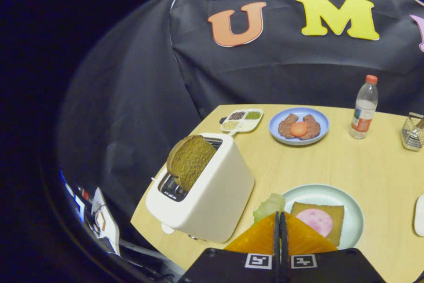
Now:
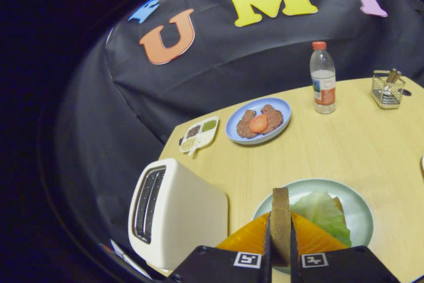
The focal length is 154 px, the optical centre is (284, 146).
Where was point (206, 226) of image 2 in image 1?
[228, 200]
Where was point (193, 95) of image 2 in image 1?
[244, 84]
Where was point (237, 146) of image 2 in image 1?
[275, 141]
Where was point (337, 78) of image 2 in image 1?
[376, 110]
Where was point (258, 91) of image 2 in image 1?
[304, 98]
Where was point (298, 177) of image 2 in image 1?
[319, 182]
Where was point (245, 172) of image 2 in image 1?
[274, 165]
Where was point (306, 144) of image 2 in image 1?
[333, 158]
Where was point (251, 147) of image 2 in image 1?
[286, 146]
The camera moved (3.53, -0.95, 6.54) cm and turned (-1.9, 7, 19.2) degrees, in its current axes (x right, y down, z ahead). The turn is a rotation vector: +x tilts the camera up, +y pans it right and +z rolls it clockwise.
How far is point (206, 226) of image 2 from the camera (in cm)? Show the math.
Match in image 1: (228, 200)
Lens distortion: too large to triangulate
Depth ≈ 18.1 cm
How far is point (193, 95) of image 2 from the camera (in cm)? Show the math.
Match in image 1: (244, 84)
Lens distortion: too large to triangulate
Depth ≈ 62.6 cm
